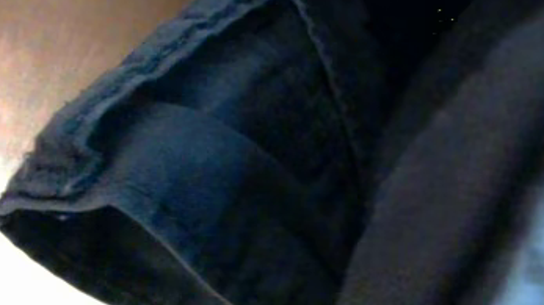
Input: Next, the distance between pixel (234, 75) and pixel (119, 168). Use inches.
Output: Just about 1.8 in.
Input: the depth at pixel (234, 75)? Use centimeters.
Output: I'd estimate 15.6 cm.
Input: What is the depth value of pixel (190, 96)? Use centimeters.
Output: Maybe 14.8 cm.
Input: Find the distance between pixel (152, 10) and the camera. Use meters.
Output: Around 0.191 m.
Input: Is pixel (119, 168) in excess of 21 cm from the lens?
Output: no
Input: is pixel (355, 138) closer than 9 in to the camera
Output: yes
